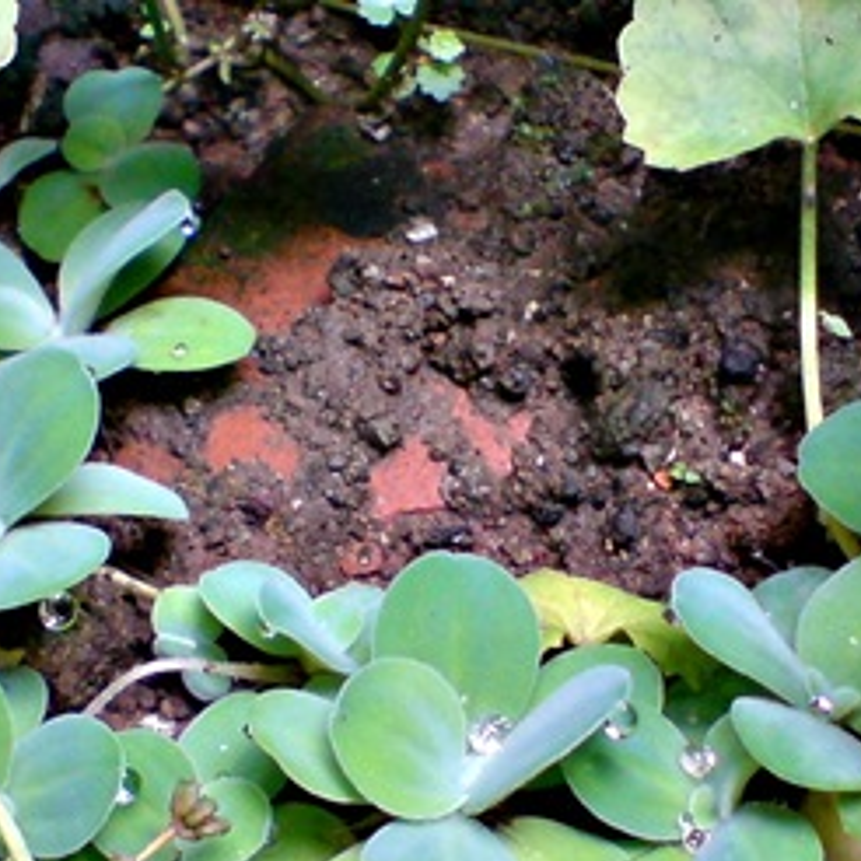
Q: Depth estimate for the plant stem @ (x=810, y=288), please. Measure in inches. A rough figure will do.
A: 22
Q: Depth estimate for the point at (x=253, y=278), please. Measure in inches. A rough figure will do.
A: 24
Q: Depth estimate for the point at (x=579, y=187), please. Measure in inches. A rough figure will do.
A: 24
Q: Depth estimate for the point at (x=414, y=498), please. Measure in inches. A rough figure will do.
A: 23
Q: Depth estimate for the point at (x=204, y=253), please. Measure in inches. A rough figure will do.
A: 24
